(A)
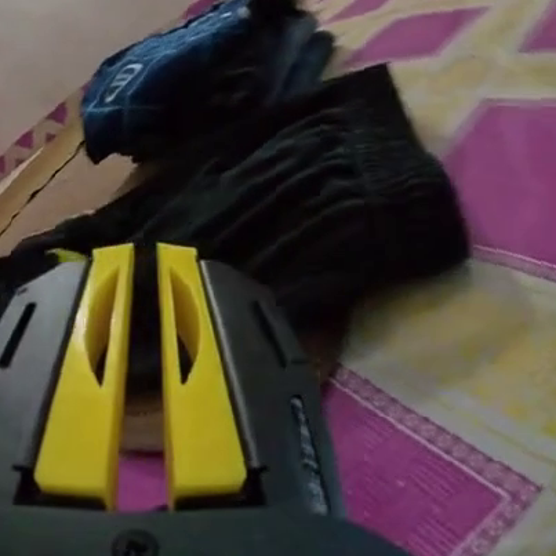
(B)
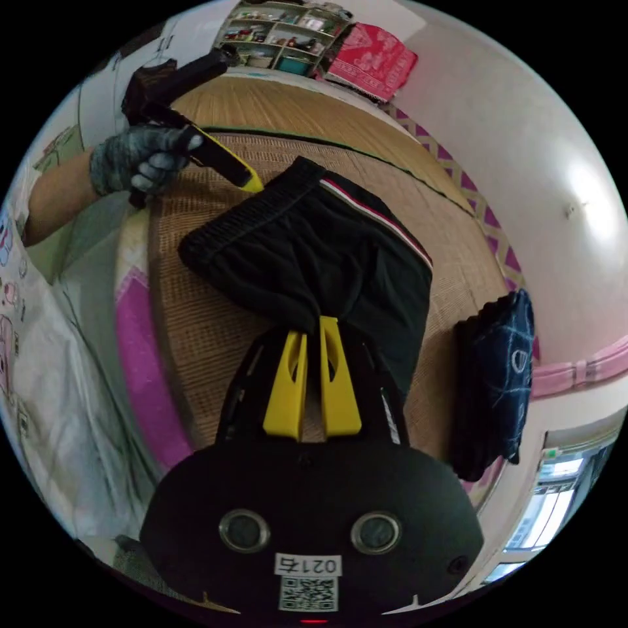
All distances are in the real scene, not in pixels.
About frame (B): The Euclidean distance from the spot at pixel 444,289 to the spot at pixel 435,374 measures 22.8 cm.
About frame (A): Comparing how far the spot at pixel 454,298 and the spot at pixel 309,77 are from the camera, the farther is the spot at pixel 309,77.
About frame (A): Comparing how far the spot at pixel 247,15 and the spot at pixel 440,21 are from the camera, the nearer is the spot at pixel 247,15.
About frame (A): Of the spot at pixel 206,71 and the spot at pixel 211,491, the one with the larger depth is the spot at pixel 206,71.
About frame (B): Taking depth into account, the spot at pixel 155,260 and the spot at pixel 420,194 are 79.3 cm apart.
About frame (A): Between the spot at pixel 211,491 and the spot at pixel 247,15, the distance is 53.7 cm.
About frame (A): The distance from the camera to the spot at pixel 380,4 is 73.0 cm.
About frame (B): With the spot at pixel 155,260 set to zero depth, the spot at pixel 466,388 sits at 18.1 cm.
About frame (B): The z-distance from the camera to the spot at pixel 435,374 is 31.8 cm.
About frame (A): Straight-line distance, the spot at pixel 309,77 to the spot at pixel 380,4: 41.4 cm.
